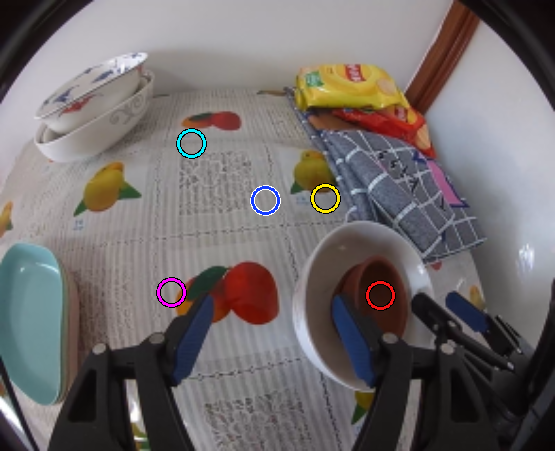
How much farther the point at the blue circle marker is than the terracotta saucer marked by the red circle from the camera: 7.0 cm.
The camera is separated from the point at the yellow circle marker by 23.4 cm.
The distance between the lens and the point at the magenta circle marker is 15.6 cm.
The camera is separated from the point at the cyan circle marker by 22.7 cm.
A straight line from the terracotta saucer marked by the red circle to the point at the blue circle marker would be 13.9 cm long.
